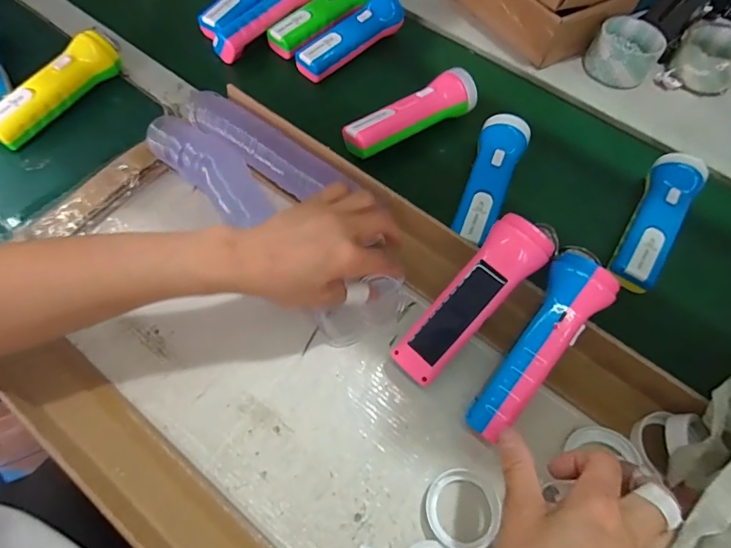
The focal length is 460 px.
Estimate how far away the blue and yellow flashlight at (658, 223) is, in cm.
48.1
